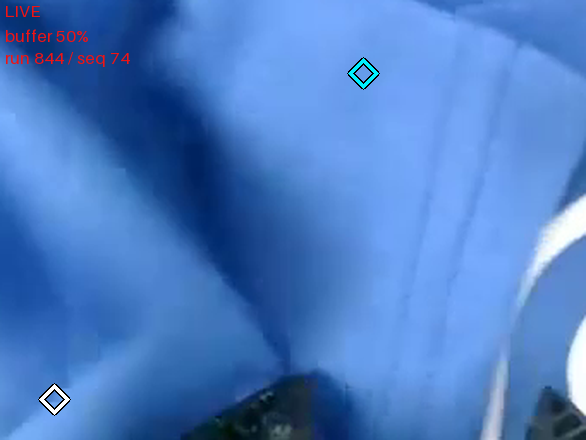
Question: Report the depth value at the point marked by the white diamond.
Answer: 0.124 m

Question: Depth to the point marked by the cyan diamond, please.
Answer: 0.113 m

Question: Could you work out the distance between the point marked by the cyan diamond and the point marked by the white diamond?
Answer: 0.069 m

